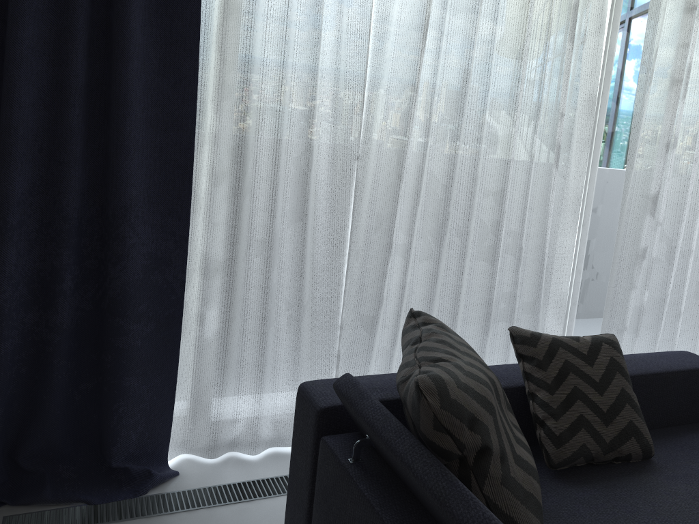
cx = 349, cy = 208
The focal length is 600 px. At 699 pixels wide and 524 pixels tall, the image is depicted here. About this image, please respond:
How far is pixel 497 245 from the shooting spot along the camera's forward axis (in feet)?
8.15

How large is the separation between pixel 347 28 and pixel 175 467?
5.41 feet

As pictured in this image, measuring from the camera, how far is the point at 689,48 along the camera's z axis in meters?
2.73

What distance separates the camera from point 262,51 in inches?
80.7

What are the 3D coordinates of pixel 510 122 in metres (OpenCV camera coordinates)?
(0.65, -0.34, 2.42)

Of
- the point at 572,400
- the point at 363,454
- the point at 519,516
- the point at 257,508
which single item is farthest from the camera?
the point at 257,508

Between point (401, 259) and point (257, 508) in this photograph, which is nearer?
point (257, 508)

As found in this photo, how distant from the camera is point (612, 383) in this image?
181 centimetres

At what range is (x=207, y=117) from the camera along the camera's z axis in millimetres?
1983

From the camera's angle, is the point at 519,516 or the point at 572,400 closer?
the point at 519,516

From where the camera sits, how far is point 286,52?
6.65ft

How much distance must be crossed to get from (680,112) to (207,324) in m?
2.28

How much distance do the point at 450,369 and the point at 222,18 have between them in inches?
53.3

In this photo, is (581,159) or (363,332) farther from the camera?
(581,159)

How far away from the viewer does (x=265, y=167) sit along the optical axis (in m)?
2.09

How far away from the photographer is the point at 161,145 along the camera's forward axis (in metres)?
1.88

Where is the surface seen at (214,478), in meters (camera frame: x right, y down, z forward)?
(-0.46, 0.92, 2.05)

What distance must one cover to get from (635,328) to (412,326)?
5.68ft

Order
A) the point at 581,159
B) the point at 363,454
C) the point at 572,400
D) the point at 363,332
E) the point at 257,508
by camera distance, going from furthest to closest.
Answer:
the point at 581,159
the point at 363,332
the point at 257,508
the point at 572,400
the point at 363,454

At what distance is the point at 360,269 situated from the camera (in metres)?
2.31

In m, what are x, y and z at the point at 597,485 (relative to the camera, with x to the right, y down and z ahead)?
(0.68, 0.76, 1.64)

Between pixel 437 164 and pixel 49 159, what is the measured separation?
136 centimetres

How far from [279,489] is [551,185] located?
1594 mm
